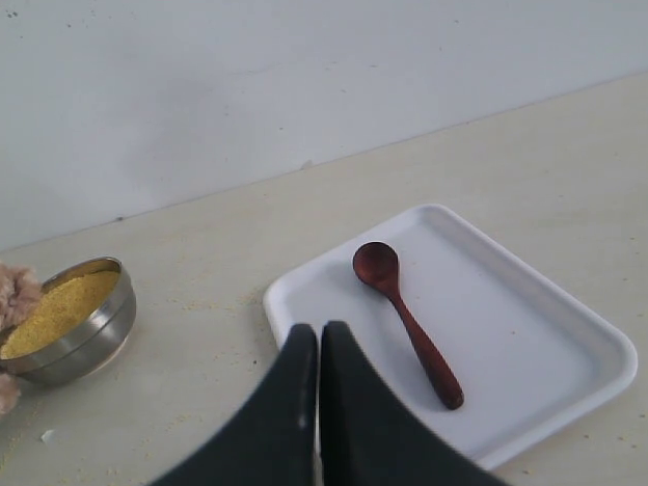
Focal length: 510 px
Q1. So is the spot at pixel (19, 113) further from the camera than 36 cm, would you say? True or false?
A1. True

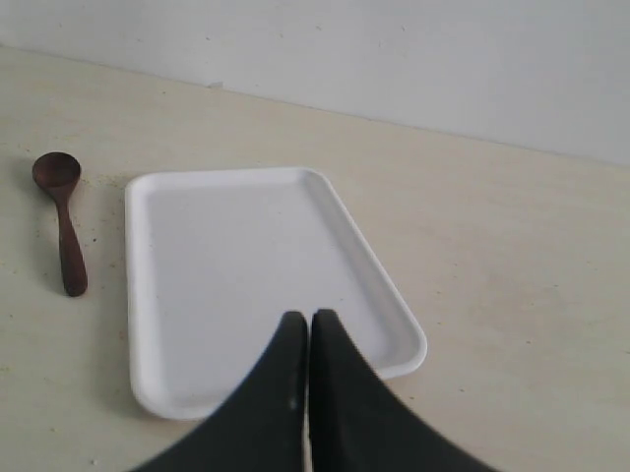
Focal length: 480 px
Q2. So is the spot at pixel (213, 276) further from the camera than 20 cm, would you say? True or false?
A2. True

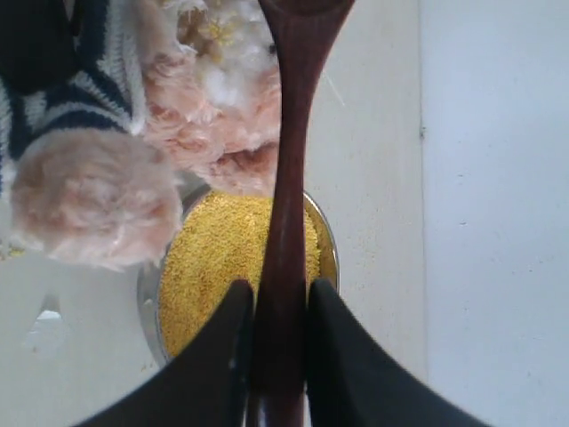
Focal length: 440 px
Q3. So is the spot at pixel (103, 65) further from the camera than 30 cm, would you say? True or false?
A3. False

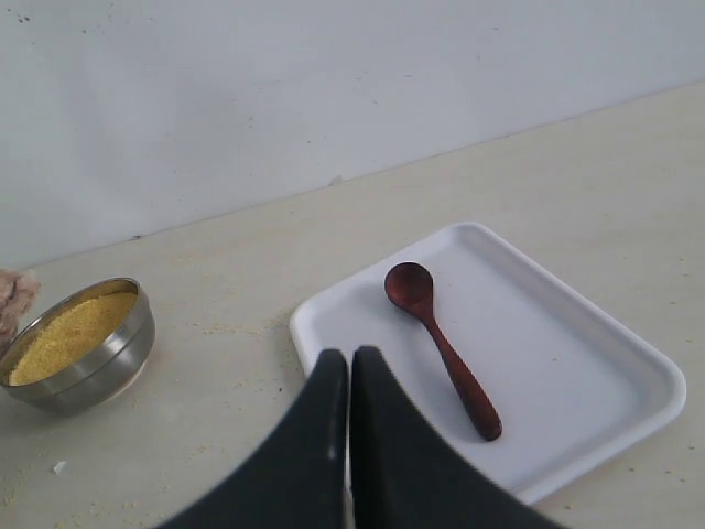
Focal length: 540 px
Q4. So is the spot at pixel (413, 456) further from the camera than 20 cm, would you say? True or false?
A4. False

